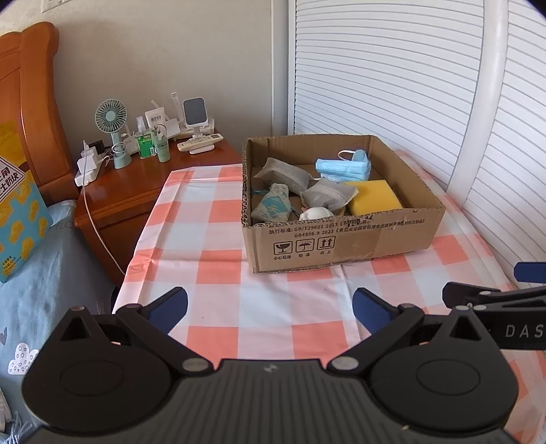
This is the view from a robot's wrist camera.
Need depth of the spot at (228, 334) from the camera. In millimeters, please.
247
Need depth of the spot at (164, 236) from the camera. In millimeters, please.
351
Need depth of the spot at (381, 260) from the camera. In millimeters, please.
314
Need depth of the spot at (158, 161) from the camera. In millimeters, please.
663
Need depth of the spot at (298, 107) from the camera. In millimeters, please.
932
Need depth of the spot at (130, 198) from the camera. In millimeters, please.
536
